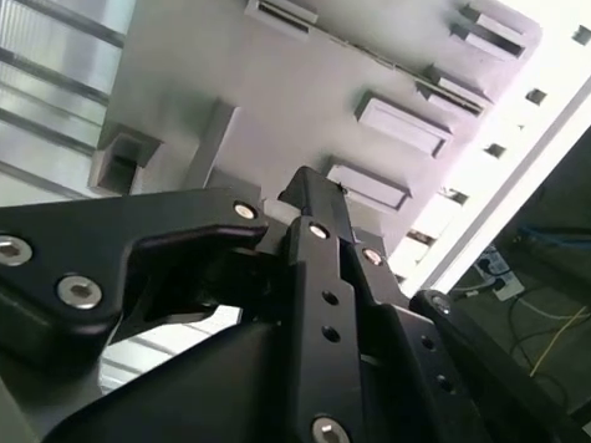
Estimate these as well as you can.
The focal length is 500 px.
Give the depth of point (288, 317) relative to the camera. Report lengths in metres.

Roughly 0.093 m.

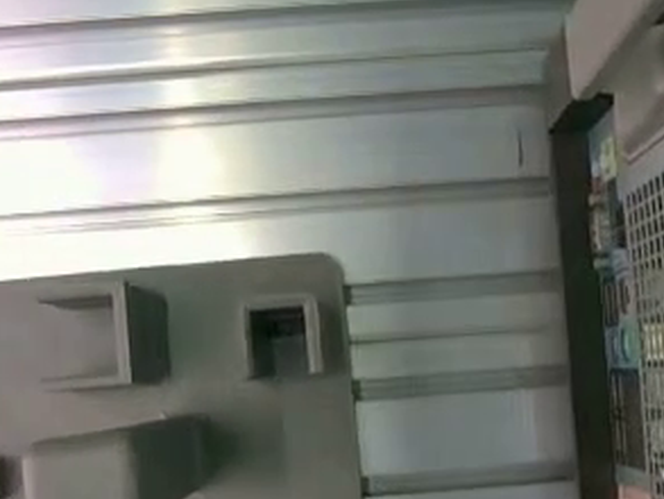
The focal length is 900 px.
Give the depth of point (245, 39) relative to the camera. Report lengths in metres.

Roughly 0.389 m.

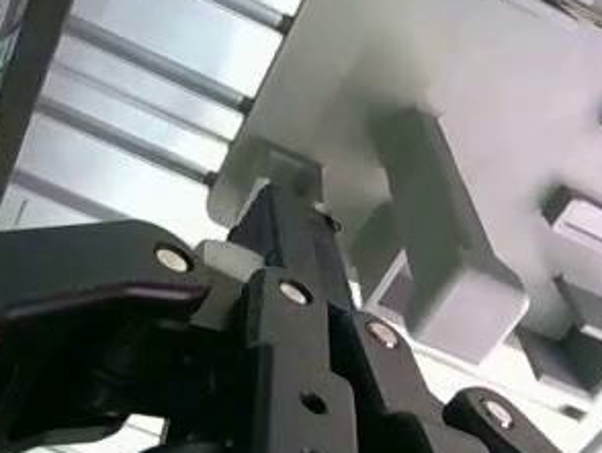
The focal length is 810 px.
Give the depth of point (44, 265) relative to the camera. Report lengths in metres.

Roughly 0.098 m.

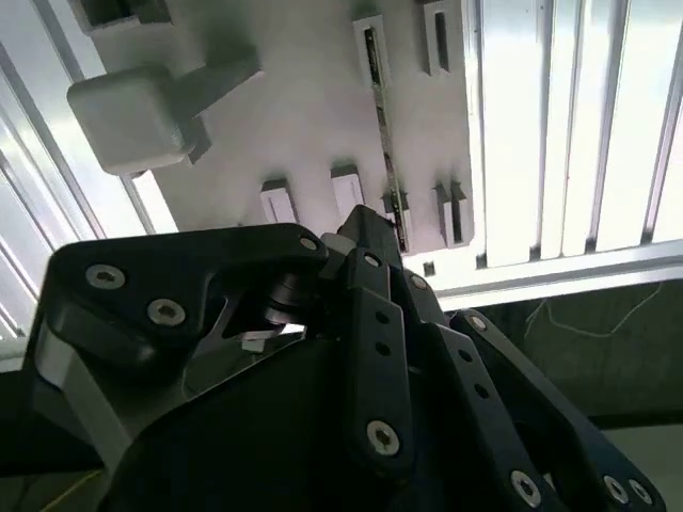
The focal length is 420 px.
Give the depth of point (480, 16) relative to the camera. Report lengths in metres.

Roughly 0.236 m.

